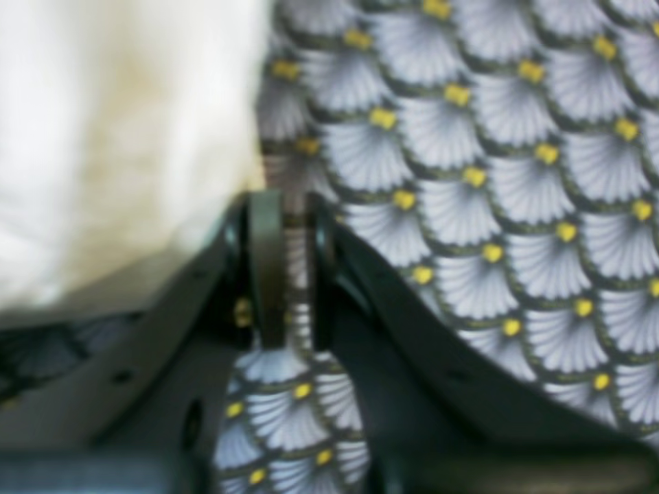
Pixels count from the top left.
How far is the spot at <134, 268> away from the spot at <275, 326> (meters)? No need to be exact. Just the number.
0.06

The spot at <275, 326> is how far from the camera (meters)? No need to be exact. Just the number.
0.10

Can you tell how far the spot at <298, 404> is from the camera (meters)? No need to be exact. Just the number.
0.14

